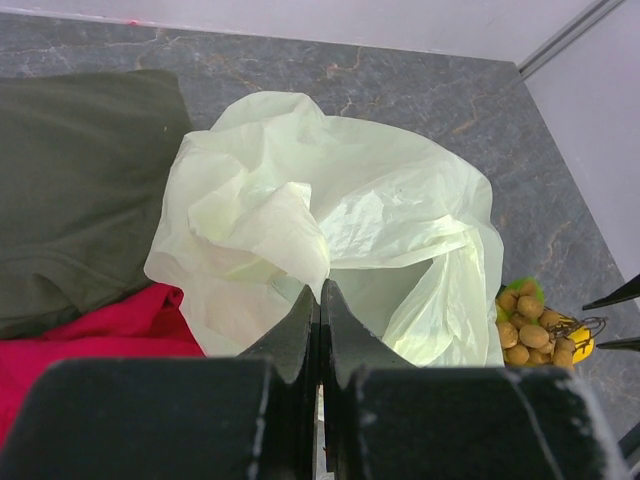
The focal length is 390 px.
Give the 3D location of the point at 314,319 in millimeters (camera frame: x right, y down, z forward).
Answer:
(-3, 22, 108)

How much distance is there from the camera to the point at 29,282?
281mm

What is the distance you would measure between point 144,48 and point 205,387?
20.66 inches

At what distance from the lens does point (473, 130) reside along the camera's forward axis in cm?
68.7

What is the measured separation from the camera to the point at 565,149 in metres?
0.821

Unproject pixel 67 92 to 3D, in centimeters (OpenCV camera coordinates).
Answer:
(-24.2, -14.0, 36.3)

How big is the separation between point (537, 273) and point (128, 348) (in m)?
0.597

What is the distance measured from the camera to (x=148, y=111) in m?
0.386

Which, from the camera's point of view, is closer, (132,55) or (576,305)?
(132,55)

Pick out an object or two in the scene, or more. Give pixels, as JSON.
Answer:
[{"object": "bag", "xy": [380, 200]}]

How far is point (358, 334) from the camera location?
0.096 meters

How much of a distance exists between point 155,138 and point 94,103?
0.061m

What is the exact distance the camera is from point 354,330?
0.099 meters

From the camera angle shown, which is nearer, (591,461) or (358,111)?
(591,461)

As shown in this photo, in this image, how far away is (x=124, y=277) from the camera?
0.328 metres

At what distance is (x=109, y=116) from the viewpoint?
36.9cm

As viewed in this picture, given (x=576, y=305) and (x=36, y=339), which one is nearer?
(x=36, y=339)

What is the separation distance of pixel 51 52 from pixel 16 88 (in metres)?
0.086
